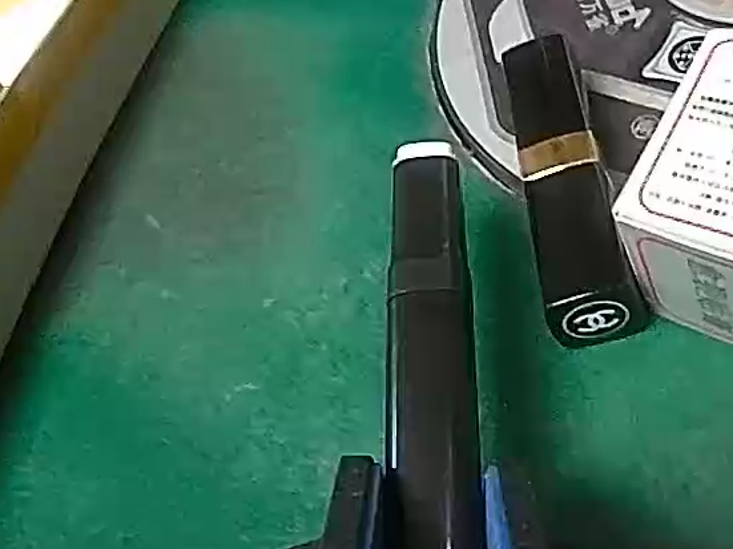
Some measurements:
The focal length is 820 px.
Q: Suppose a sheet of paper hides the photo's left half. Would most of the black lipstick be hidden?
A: No
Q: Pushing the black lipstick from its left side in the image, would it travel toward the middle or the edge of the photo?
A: The edge
